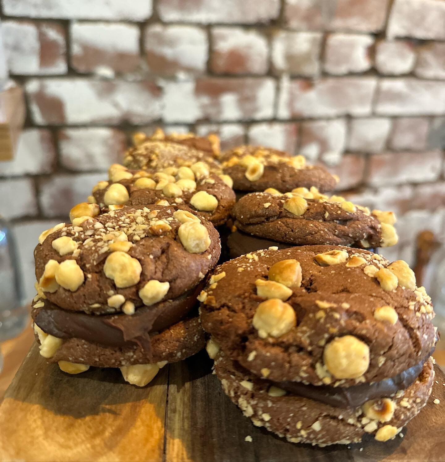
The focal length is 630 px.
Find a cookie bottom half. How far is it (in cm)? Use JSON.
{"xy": [318, 414], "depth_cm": 20.4}
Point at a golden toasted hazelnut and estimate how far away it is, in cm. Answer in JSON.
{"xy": [346, 357], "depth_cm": 18.9}
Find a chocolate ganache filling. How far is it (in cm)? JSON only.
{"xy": [116, 323], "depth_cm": 21.1}
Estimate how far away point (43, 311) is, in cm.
21.9
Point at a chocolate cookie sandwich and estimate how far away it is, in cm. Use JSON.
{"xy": [321, 341], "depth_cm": 19.4}
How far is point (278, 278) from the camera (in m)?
0.21
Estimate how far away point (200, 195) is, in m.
0.26
